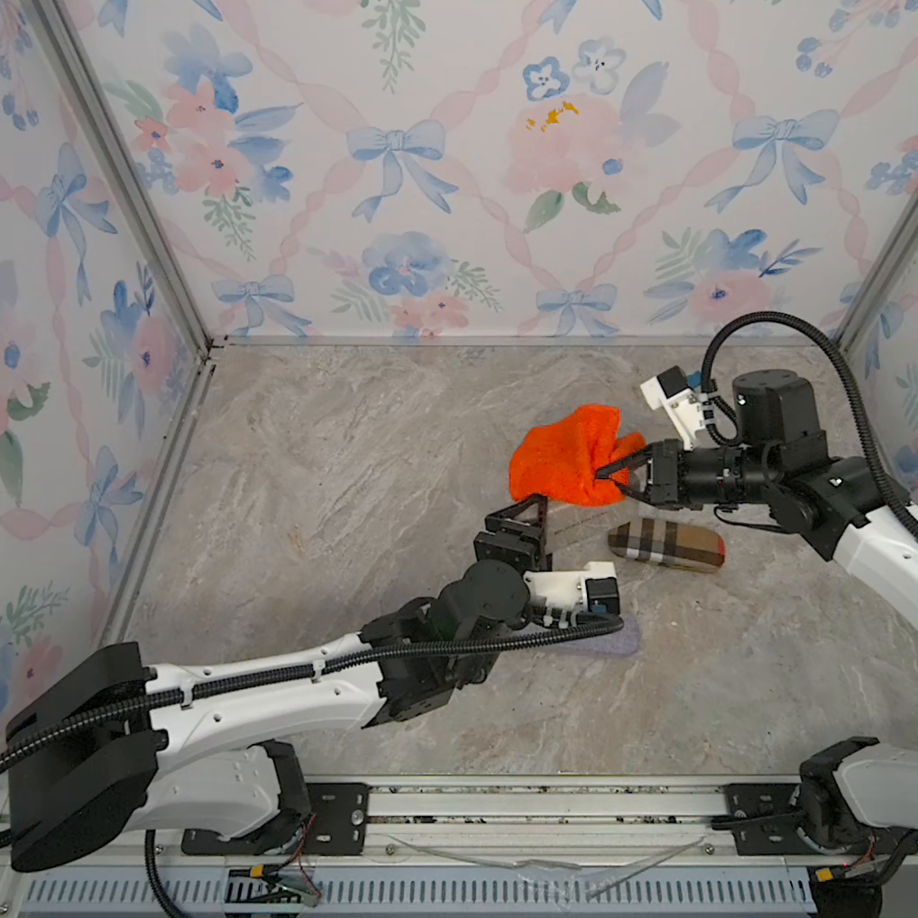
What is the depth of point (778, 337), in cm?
126.7
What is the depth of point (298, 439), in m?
1.099
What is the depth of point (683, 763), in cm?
80.0
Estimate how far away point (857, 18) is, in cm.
84.9
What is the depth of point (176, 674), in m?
0.465
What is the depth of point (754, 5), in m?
0.841
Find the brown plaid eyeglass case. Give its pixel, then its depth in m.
(674, 544), 0.940 m
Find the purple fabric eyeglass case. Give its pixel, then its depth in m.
(625, 643), 0.854 m
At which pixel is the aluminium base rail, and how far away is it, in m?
(559, 846), 0.745 m
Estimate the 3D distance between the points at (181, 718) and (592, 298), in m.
0.946
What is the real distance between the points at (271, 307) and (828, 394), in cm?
99.3
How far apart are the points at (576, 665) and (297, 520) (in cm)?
45.2
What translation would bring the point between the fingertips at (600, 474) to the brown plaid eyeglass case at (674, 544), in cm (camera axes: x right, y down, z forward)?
13.7, 11.6, 19.8
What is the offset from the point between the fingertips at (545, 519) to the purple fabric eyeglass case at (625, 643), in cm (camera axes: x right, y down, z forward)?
11.0, 17.2, 9.4
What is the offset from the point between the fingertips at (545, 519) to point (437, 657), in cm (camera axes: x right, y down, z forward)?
-10.9, 9.4, -16.9
